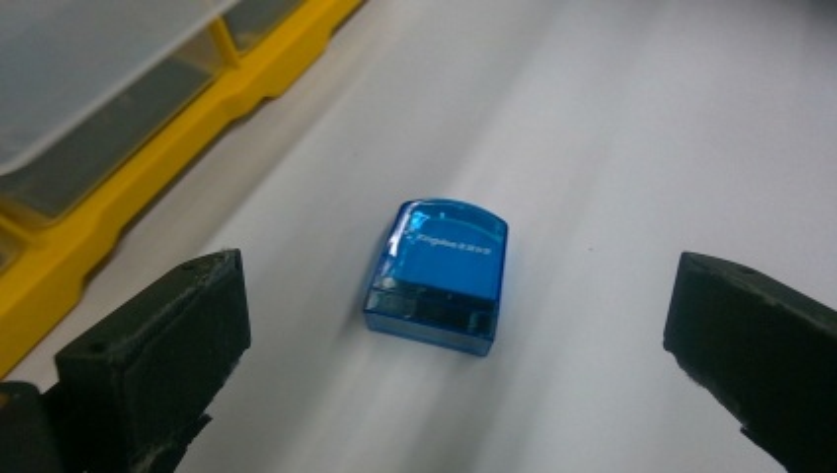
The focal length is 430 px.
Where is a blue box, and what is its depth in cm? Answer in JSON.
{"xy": [431, 304], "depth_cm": 16.3}
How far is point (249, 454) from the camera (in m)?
0.16
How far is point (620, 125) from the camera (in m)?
0.24
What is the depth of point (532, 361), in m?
0.17
